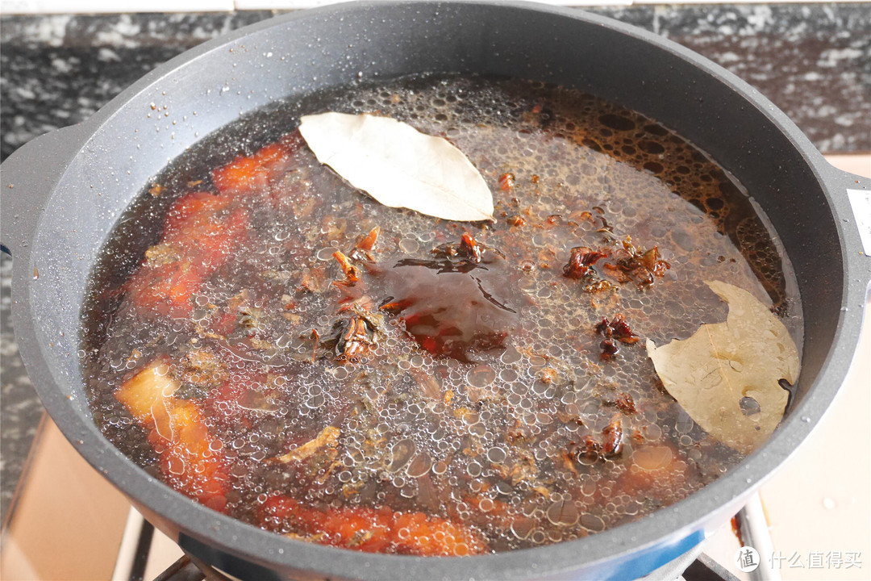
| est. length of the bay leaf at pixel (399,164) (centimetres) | 7 |
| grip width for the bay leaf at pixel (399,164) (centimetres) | 3 |
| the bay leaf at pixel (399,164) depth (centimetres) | 35 |
